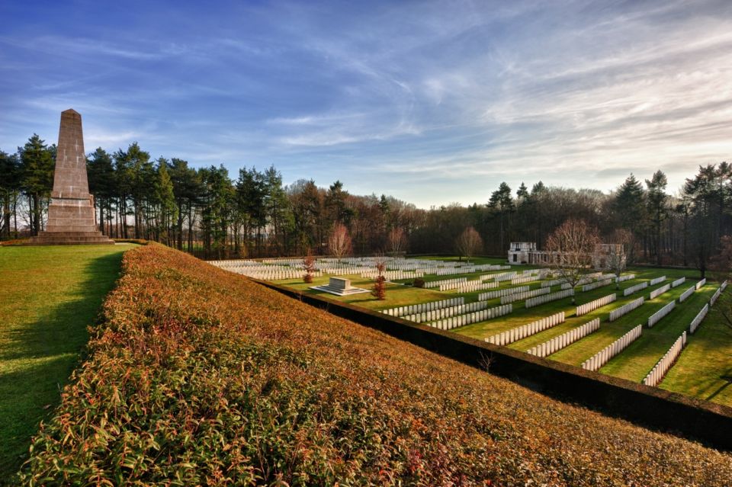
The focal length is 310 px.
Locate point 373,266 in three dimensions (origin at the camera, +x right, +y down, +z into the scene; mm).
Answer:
(923, 2916, 39688)

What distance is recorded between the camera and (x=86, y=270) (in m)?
12.6

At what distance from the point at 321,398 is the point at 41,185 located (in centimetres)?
5002

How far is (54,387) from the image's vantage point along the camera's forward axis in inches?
178

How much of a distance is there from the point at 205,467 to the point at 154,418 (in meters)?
0.85

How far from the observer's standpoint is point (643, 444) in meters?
5.79

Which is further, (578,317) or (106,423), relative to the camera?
(578,317)

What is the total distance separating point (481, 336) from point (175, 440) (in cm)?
1438

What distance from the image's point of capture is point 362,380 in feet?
16.9

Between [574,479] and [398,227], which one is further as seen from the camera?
[398,227]

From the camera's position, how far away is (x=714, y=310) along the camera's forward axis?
786 inches

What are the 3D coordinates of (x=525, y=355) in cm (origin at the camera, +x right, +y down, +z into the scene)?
(541, 379, 1054)

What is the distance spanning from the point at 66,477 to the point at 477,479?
12.3 ft

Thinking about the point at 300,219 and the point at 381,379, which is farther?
the point at 300,219

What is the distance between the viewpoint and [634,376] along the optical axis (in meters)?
11.2

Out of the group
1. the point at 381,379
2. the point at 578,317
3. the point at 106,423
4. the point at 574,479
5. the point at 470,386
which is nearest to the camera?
the point at 106,423

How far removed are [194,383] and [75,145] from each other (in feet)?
88.9

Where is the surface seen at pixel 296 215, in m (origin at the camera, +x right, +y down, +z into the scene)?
(-12.30, -5.03, 55.50)

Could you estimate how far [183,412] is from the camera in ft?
10.4

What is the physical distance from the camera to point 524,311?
19.9m

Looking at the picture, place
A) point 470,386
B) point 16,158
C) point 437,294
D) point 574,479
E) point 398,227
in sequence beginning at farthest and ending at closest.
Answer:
point 398,227 → point 16,158 → point 437,294 → point 470,386 → point 574,479

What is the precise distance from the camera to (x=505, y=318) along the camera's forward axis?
18.3 metres

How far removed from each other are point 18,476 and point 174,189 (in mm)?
53285
